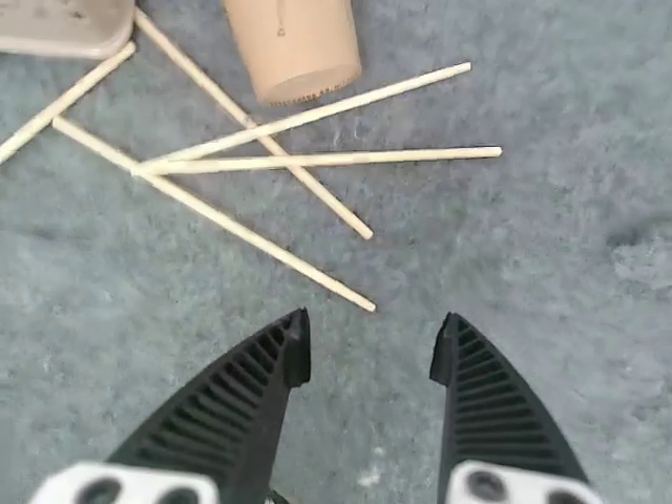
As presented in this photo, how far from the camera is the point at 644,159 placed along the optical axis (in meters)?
0.290

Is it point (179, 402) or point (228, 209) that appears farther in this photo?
point (228, 209)

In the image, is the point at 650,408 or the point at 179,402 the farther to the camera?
the point at 650,408

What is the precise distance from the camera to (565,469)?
7.9 centimetres

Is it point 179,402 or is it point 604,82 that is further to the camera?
point 604,82

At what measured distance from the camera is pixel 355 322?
26.4 cm

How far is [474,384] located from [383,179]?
0.585 feet

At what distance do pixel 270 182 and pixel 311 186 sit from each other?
0.022m

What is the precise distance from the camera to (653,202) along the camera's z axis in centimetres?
29.0

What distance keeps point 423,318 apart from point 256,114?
146 millimetres

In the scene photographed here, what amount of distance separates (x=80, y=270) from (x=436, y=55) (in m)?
0.227

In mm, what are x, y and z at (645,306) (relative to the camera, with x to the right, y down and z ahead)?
(188, 35, 288)

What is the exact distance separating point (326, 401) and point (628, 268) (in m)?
0.196

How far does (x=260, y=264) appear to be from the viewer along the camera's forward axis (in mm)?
258

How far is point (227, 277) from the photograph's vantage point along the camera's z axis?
255mm

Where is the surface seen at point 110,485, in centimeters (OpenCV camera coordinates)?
(-3.3, 3.6, 7.2)

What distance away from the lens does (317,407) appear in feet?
0.854

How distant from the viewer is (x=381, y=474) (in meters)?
0.265

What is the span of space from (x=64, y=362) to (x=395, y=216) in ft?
0.624

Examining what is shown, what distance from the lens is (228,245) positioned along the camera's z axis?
256 mm

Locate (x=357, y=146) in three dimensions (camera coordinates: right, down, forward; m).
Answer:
(0.014, -0.057, 0.266)
